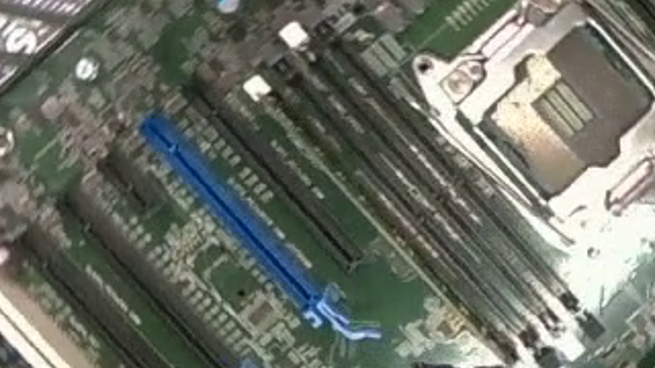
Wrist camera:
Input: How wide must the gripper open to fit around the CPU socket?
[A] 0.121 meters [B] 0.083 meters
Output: B
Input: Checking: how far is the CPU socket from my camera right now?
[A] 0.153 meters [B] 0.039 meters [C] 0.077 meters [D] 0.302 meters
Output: D
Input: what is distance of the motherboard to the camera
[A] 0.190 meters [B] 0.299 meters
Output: B
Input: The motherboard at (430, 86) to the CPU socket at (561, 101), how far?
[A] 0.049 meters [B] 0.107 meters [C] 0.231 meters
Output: A
